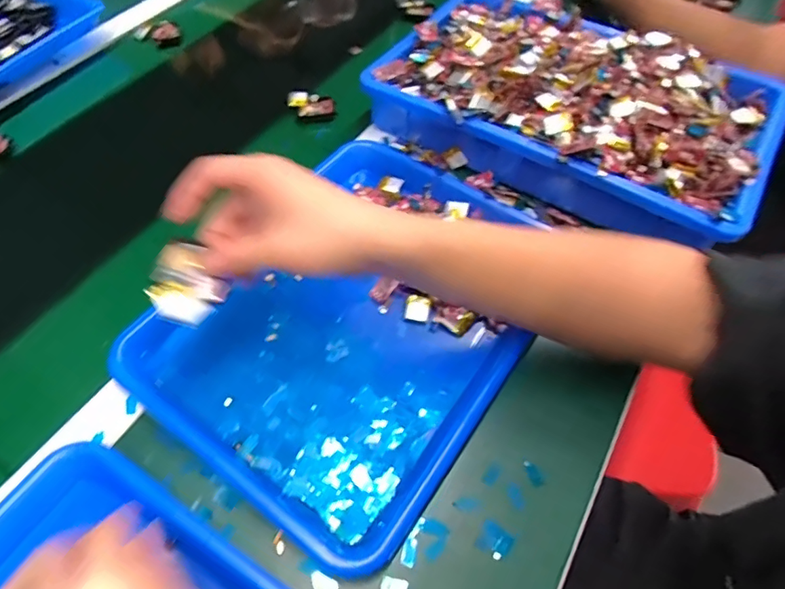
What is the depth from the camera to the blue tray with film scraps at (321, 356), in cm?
41.2
